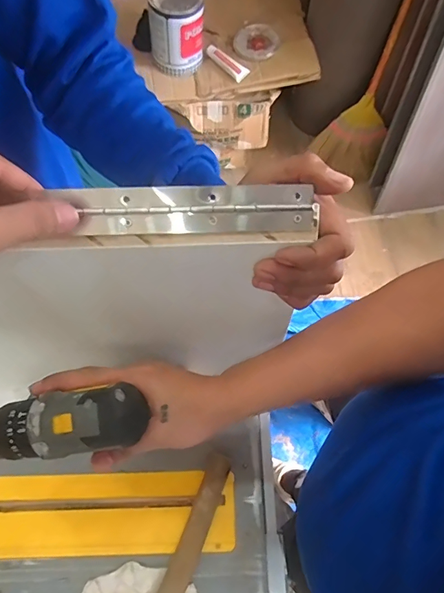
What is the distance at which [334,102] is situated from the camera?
5.484 feet

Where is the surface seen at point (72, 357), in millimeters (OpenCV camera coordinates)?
(-166, 68, 462)

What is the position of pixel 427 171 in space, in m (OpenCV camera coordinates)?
(0.793, -0.477, 1.678)

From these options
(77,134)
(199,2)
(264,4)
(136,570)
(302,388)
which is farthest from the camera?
(264,4)

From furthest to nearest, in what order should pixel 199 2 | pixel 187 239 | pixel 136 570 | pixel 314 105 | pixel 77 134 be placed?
pixel 314 105, pixel 199 2, pixel 136 570, pixel 77 134, pixel 187 239

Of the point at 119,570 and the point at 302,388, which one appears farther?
the point at 119,570

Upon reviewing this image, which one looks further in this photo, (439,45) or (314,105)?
(314,105)

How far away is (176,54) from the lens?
1.341 meters

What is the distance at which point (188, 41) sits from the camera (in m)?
1.324

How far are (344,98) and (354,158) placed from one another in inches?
8.72

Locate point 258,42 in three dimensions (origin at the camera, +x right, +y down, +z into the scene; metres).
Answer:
(0.118, -0.831, 1.446)

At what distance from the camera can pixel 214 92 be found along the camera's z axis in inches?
55.83

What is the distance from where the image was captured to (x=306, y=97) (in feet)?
5.542

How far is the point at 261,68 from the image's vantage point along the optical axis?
1.417 meters

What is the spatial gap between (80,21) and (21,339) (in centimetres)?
30.2

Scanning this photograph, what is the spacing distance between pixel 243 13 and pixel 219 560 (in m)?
1.700

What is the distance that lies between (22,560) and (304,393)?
405 mm

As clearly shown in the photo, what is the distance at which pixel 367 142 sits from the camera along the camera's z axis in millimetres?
1631

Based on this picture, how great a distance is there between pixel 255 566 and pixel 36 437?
0.335 meters

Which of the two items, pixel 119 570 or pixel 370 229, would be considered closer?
pixel 119 570

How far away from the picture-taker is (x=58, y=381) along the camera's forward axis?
0.342 metres

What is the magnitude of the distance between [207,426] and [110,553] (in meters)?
0.267

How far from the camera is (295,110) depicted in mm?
1734
